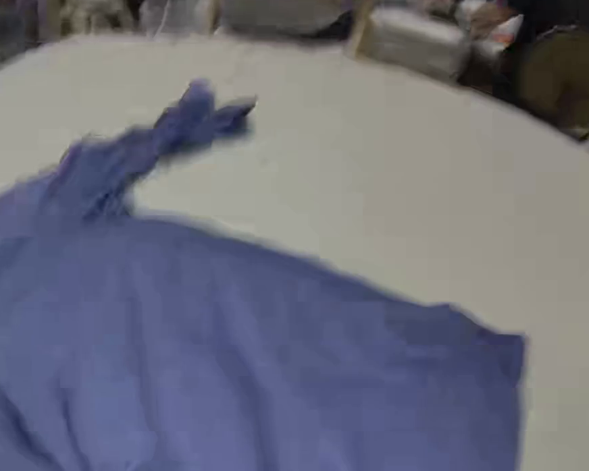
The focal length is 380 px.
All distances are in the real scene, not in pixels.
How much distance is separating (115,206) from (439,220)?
1.139ft

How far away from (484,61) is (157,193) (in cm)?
158.3

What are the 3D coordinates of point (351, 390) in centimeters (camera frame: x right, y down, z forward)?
(4.0, 10.2, 24.1)

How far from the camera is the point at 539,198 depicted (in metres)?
0.563

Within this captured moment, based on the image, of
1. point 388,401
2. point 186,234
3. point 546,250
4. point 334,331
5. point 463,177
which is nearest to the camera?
point 388,401

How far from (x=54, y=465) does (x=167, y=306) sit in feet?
0.465

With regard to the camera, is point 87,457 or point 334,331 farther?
point 334,331

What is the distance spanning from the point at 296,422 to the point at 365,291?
13.4cm

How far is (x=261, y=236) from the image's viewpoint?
1.154 feet

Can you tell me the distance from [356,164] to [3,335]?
1.415 feet

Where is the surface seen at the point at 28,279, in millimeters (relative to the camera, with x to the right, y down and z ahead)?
(-229, 24, 279)

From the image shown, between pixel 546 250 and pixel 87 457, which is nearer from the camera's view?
pixel 87 457

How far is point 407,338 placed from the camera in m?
0.283

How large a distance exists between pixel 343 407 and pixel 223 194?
254 mm

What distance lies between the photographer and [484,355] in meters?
0.282

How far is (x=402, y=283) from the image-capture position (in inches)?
13.09

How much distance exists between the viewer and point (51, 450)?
0.174m

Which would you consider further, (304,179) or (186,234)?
(304,179)

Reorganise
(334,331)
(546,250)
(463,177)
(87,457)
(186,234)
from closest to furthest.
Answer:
(87,457), (334,331), (186,234), (546,250), (463,177)

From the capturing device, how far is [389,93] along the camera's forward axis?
32.33 inches

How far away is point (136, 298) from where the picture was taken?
0.277 m

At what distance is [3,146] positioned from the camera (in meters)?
0.477

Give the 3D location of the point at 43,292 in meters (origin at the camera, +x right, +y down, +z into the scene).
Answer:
(-0.206, 0.036, 0.269)
